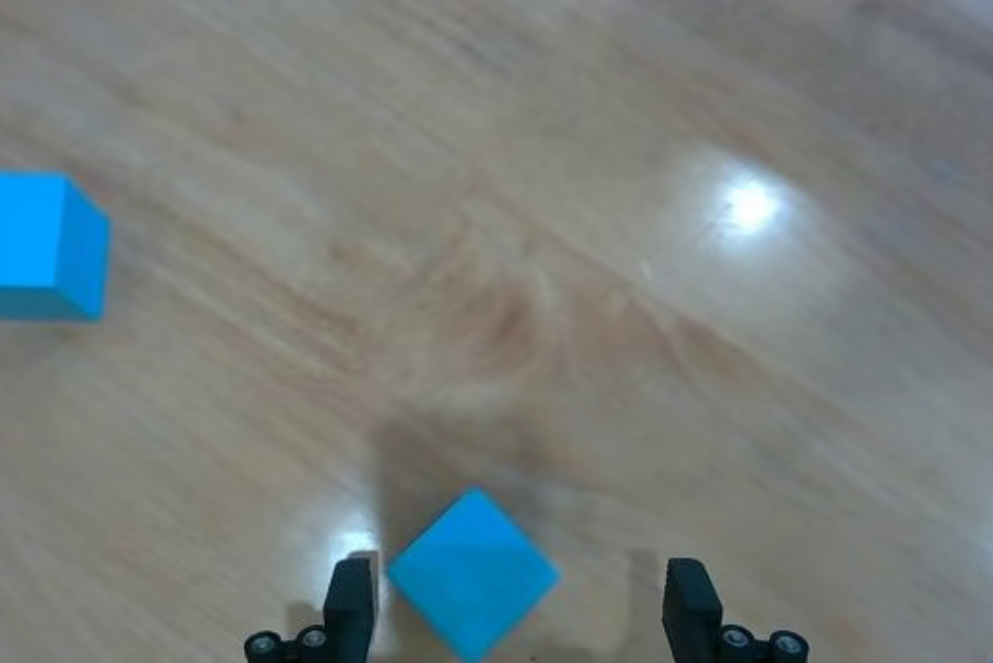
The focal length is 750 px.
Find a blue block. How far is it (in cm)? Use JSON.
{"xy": [20, 239], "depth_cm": 18.3}
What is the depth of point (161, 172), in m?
0.221
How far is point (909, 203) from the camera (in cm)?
24.1
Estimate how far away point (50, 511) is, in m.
0.199
